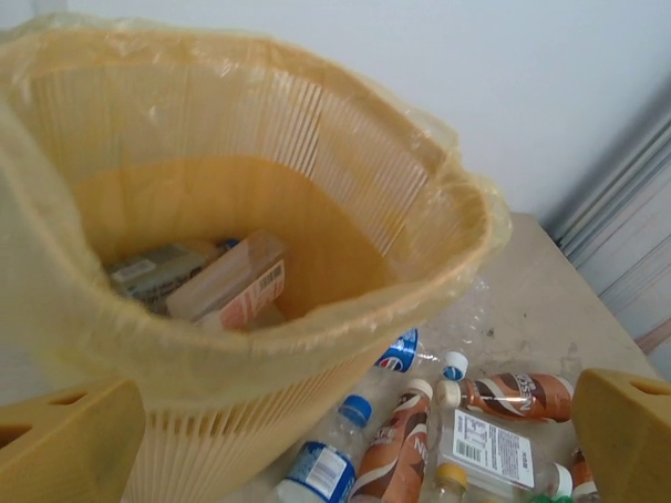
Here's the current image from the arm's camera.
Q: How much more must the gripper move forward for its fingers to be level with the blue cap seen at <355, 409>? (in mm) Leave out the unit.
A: 243
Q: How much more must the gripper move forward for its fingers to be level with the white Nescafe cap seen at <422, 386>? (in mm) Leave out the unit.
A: 295
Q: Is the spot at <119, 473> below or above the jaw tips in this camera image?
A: below
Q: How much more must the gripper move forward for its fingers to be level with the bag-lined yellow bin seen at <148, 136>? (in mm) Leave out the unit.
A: 250
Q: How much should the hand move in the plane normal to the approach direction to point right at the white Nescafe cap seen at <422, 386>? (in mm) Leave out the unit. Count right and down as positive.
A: (79, 298)
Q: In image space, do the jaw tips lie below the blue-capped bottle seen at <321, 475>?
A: no
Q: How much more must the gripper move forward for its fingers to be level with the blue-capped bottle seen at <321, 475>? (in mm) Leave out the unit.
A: 164
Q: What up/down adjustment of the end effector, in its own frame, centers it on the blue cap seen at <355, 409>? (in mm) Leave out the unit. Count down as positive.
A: 276
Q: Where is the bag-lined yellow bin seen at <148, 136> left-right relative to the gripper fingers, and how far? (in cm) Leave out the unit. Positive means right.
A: -15.3
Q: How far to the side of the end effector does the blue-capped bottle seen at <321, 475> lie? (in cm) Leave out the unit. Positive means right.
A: -2.6
